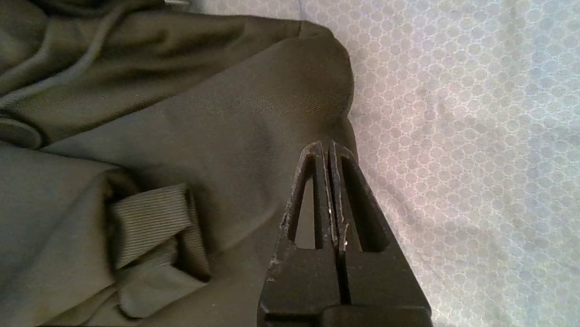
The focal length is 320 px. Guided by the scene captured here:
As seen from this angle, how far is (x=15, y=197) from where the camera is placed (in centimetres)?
19.5

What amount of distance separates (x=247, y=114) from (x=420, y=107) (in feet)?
0.354

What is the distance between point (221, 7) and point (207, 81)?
0.072 meters

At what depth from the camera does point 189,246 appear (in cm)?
18.1

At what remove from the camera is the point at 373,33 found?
190 millimetres

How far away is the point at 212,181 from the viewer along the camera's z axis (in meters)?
0.181

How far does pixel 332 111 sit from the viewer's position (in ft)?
0.513

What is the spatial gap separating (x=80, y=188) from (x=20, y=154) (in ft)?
0.201

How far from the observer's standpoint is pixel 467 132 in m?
0.188

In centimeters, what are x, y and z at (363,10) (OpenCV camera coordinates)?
(4.5, -9.3, 18.9)

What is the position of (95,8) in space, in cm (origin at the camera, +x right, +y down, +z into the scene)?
(-10.3, -8.2, 16.9)

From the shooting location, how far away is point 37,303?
0.532 feet

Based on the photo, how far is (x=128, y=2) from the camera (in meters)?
0.169

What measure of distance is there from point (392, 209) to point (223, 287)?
117 millimetres

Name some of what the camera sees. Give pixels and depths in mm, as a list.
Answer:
- ribbed cuff [150,221]: 178 mm
- bare bed sheet [473,132]: 187 mm
- garment [179,132]: 174 mm
